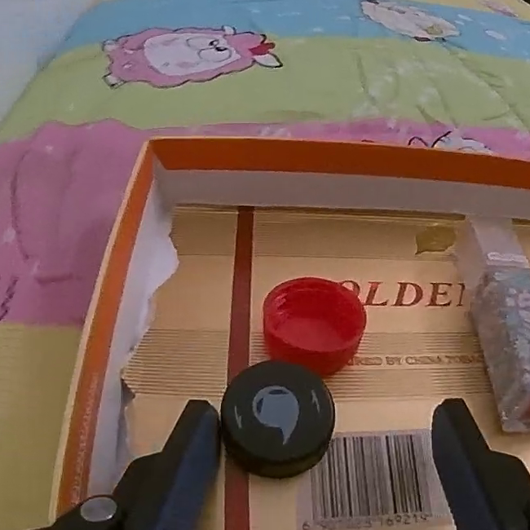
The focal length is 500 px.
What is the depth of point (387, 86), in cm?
28.7
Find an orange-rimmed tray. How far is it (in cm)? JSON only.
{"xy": [417, 162], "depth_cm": 18.5}
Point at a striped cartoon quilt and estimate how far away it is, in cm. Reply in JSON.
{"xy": [254, 55], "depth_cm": 30.0}
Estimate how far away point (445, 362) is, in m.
0.152
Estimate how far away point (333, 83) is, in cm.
28.1
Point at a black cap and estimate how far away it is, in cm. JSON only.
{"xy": [279, 419], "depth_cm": 12.2}
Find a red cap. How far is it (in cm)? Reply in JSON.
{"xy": [315, 324], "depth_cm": 15.4}
